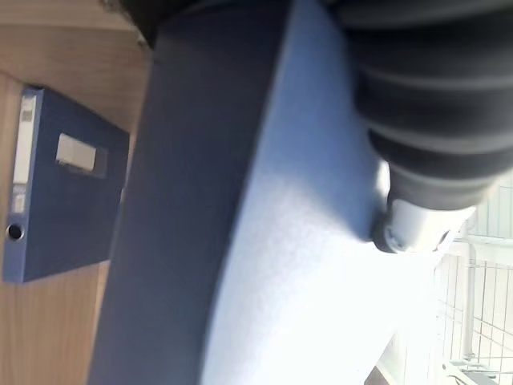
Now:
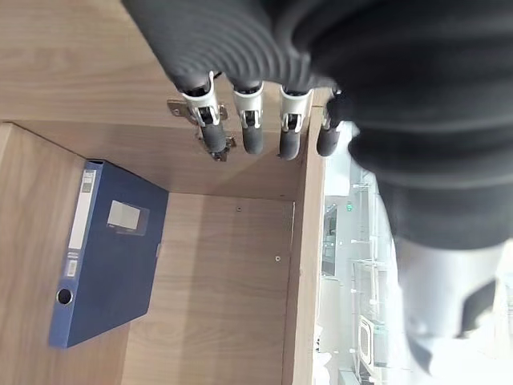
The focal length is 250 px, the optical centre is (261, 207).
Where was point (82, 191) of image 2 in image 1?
[22, 120]
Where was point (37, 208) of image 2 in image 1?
out of view
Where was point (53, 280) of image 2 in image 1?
[1, 216]
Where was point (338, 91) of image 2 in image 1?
on the gripper
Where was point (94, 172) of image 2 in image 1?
[34, 98]
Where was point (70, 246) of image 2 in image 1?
[15, 180]
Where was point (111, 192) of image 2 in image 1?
[58, 123]
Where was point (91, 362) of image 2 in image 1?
[56, 301]
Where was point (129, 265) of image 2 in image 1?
[88, 206]
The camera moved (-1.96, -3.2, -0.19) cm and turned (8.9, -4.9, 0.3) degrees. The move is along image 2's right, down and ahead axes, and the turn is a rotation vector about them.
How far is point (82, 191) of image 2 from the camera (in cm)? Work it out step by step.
In image 1: (22, 120)
Lens distortion: small
With the camera's turn undone = (22, 120) rotated by (-8.9, 4.9, -0.3) degrees = (67, 167)
Parallax in y = 167 - 191 = -24 px
Pixels from centre = 167 - 207 = -40 px
Depth = (focal length * move down - pixels from centre * move ahead) / parallax = (250 * (-3.2) - (-40) * (-0.19)) / (-24) = (-800 - 7.6) / (-24) = -807.6 / (-24) = 33.6 cm
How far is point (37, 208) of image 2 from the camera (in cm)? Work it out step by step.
In image 1: out of view, so can't triangulate
Depth: about 29.6 cm
